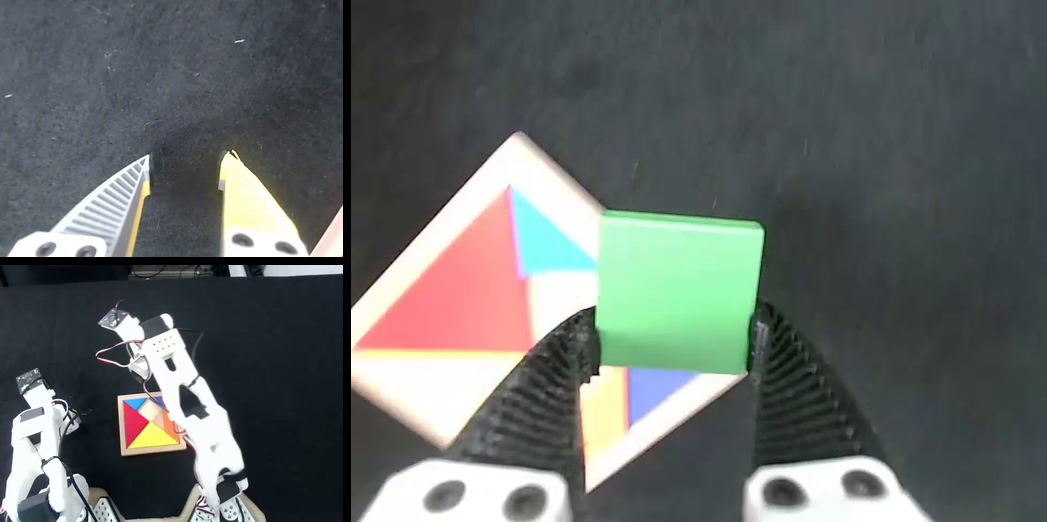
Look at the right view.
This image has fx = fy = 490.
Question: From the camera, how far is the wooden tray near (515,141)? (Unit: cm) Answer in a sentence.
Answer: The camera sees the wooden tray near (515,141) at a depth of 16.4 centimeters.

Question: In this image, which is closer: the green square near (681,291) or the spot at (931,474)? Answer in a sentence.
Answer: Out of the green square near (681,291) and the spot at (931,474), closest to the camera is the green square near (681,291).

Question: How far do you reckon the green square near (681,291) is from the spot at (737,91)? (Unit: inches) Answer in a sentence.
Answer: The distance of the green square near (681,291) from the spot at (737,91) is about 3.0 inches.

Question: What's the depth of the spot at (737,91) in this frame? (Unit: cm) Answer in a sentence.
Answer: The distance between the lens and the spot at (737,91) is 16.3 centimeters.

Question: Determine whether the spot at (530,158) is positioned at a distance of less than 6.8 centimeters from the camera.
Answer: Nope.

